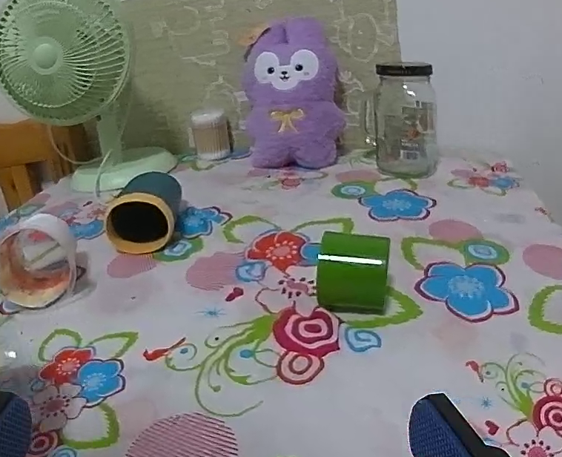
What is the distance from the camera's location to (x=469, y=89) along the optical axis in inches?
25.08

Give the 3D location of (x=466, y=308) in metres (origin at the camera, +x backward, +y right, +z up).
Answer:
(-0.303, 0.133, -0.054)

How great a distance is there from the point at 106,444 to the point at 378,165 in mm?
480

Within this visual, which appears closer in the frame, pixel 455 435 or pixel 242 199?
pixel 455 435

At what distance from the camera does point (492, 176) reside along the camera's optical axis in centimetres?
55.8

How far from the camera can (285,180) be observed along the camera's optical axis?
0.59 meters

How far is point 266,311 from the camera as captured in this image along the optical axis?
1.051 feet

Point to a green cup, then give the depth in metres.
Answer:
(353,271), 0.292 metres

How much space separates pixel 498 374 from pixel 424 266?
0.13 m

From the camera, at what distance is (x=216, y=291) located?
0.35 metres

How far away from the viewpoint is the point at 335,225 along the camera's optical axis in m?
0.45

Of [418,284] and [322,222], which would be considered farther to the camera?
[322,222]

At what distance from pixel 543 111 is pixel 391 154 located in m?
0.30

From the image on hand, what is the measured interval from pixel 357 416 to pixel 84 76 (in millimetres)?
527

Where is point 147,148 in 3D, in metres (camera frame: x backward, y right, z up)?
(-0.762, -0.229, 0.143)

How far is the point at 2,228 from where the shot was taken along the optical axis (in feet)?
1.76

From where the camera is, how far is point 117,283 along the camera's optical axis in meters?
0.37

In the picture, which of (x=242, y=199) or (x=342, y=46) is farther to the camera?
(x=342, y=46)
